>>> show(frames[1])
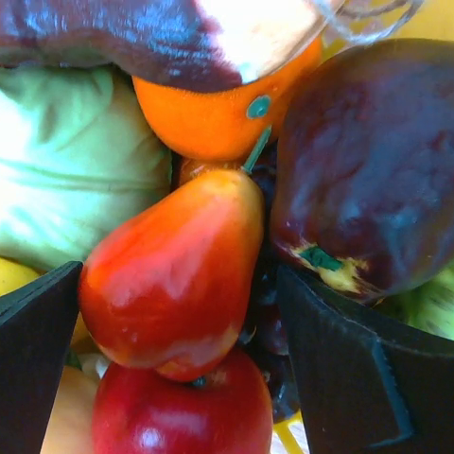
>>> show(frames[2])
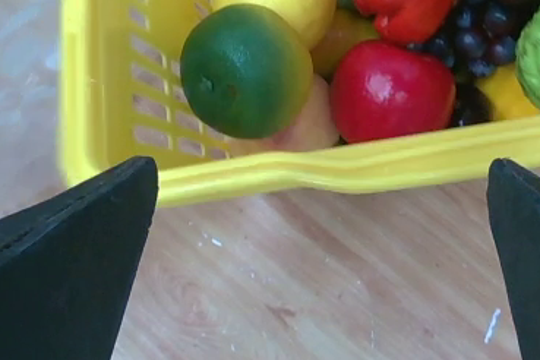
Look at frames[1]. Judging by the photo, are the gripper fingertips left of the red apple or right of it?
right
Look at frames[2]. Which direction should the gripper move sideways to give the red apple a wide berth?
left
